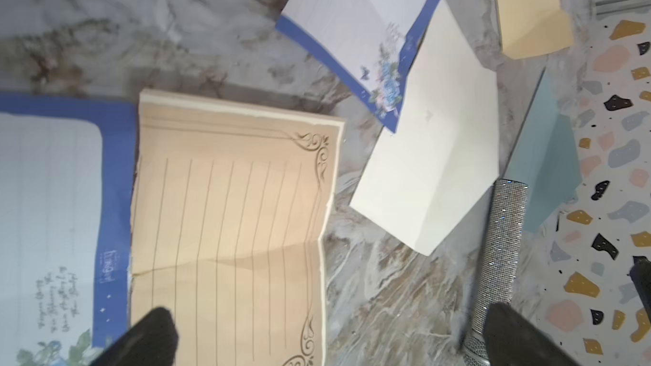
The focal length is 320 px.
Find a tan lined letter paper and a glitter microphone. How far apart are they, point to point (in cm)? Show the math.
Tan lined letter paper: at (234, 237), depth ≈ 20.8 cm
Glitter microphone: at (501, 251), depth ≈ 40.5 cm
Difference across the image ≈ 28.6 cm
Depth difference = 40.5 - 20.8 = 19.7 cm
Distance = √(difference across the image² + depth difference²) = √(28.6² + 19.7²) = 34.7 cm
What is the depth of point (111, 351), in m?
0.075
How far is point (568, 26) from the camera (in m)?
0.479
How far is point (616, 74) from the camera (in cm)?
65.6
